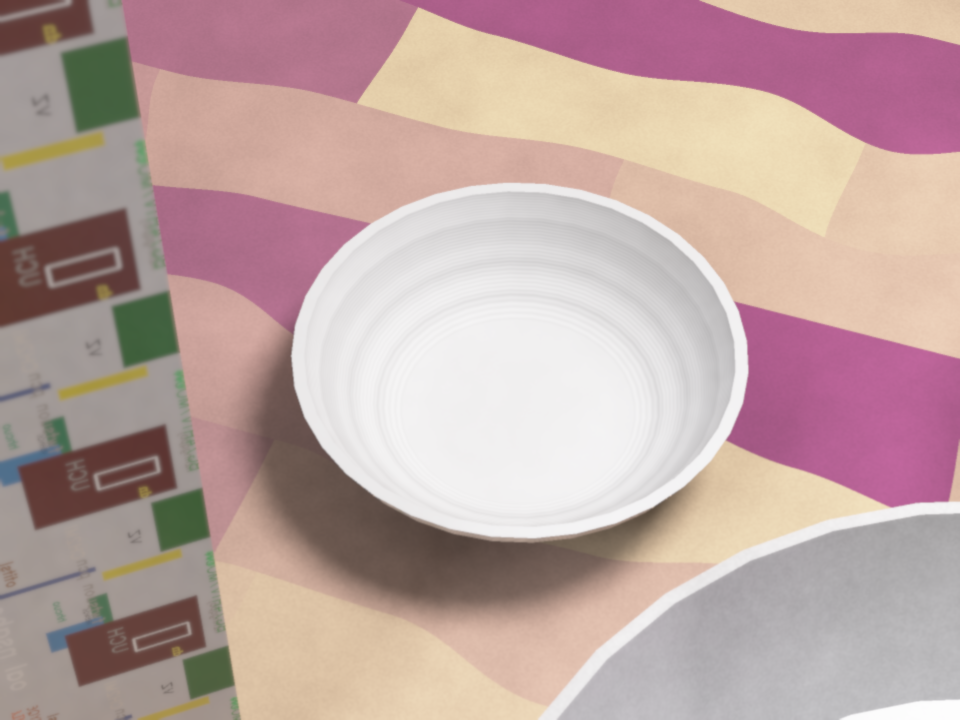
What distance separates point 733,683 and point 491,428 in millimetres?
101

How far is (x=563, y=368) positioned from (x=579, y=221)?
39mm

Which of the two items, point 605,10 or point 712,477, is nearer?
point 712,477

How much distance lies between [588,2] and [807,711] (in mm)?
251

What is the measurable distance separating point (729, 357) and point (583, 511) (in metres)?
0.053

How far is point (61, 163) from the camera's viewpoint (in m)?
0.312

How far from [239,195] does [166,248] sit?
0.027 metres

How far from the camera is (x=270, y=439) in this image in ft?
1.759

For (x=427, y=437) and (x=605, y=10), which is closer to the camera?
(x=427, y=437)

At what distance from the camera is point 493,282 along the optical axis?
0.557 m

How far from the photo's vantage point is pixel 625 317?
1.805ft

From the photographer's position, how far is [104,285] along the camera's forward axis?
334mm

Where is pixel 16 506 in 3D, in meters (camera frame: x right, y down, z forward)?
(-0.081, 0.025, 0.368)

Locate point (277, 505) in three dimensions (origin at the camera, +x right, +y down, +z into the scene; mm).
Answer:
(-50, 36, 523)

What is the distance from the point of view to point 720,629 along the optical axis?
0.461 metres

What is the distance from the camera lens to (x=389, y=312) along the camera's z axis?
54.7 cm

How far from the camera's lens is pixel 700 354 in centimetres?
53.2

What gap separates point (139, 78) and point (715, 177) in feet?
0.558

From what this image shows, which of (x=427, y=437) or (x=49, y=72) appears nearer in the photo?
(x=49, y=72)

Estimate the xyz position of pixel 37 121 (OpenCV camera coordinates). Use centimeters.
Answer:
(-6.4, -3.4, 30.4)

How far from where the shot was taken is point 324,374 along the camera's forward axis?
524 millimetres

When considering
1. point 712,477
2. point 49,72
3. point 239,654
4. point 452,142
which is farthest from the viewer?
point 452,142

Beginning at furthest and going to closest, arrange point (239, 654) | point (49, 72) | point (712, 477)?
point (712, 477) > point (239, 654) > point (49, 72)
